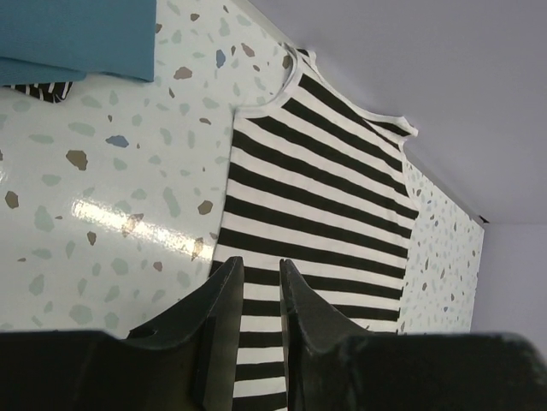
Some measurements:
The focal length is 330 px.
Query: More than 30 inches between the camera and the spot at <249, 223>? Reply YES or NO.
Result: NO
Query: Figure out whether the spot at <213, 231> or the spot at <316, 285> is nearer the camera.
Result: The spot at <213, 231>
Query: What distance separates the spot at <316, 285> from the spot at <213, 231>, in inches?
Result: 7.2 inches
Query: For this photo, is the spot at <401, 92> or the spot at <200, 63> closer to the camera?
Result: The spot at <200, 63>
Query: distance camera the spot at <263, 75>
(Unit: inches)
Result: 16.6 inches
Query: Work out how far the spot at <245, 169> is from the camera's viewpoint. (Unit: inches)
Result: 15.8 inches
Query: How far apart are the spot at <263, 75> and the spot at <249, 223> in real space, point to point, in inches?
Result: 7.4 inches
